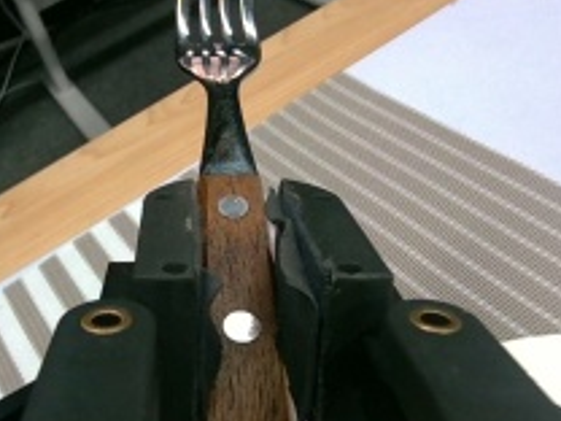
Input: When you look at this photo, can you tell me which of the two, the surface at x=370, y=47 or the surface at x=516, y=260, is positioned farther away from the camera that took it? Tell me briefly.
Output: The farther one is the surface at x=370, y=47.
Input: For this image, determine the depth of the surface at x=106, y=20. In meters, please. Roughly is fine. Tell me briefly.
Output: It's 1.9 m away.
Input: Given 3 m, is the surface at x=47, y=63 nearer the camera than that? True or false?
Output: true
